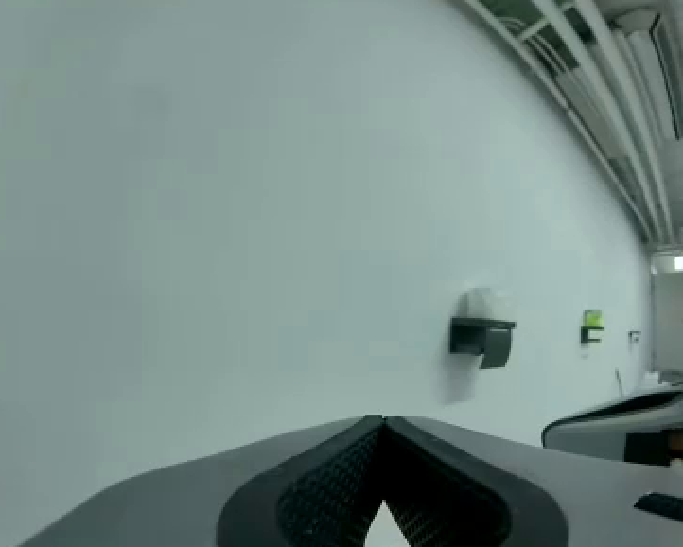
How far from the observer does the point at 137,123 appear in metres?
0.420

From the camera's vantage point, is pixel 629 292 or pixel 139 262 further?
pixel 629 292

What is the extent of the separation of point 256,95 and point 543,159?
1318 mm

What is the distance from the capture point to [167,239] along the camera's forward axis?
441 mm

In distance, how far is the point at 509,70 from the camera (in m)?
1.088

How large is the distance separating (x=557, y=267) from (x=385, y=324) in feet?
3.330

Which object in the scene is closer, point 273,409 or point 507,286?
point 273,409

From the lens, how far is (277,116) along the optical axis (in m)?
0.543

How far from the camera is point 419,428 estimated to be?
0.095 m

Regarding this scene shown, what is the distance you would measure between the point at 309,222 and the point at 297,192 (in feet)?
0.210

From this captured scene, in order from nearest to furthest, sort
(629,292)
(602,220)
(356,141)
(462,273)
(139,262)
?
(139,262) → (356,141) → (462,273) → (602,220) → (629,292)

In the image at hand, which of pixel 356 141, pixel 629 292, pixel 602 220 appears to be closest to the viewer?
pixel 356 141

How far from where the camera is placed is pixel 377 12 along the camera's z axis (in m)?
0.704

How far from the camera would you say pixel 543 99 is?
4.186ft

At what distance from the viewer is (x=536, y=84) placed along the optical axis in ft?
4.099

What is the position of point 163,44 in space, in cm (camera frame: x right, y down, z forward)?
(-36.2, -44.5, 43.6)

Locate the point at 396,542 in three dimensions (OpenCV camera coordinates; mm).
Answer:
(126, 722, 587)

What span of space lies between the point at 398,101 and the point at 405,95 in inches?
1.74

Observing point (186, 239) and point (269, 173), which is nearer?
point (186, 239)

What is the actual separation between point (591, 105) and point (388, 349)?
2.121m

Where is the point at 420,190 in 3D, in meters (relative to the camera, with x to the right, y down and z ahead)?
(0.205, -0.220, 0.714)

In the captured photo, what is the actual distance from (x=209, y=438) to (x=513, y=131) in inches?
55.90

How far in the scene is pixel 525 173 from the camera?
101.7cm
